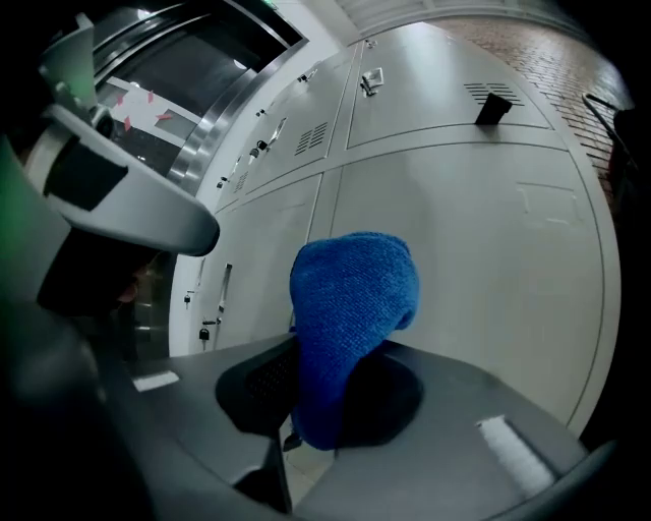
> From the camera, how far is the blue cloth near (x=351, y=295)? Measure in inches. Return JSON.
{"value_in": 2.7}
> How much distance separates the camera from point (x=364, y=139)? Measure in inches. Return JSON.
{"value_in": 6.5}
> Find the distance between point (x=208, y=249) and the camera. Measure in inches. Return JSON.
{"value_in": 2.7}
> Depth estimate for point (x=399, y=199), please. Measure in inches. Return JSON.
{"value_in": 4.9}
